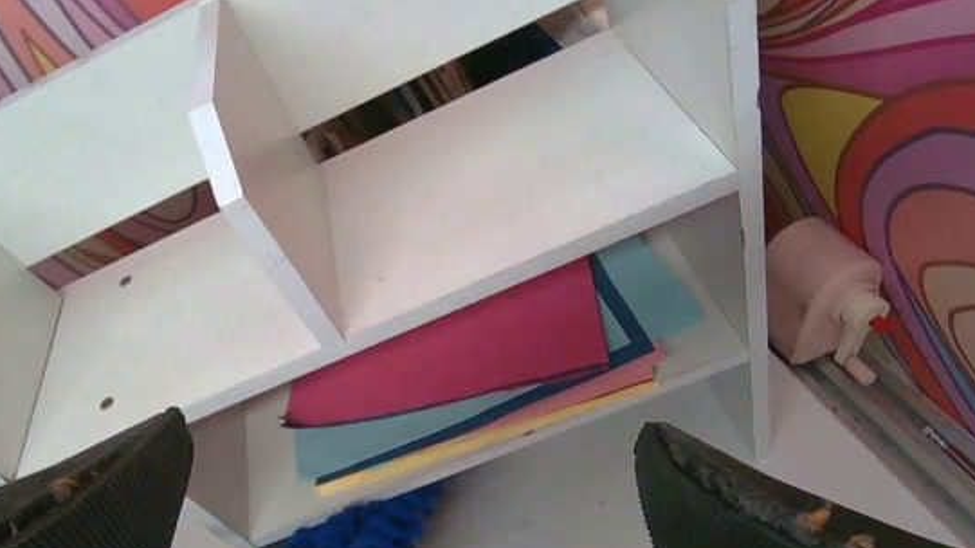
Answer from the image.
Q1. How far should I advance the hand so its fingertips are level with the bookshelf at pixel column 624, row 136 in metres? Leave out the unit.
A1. 0.212

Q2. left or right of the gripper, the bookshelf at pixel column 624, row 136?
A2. right

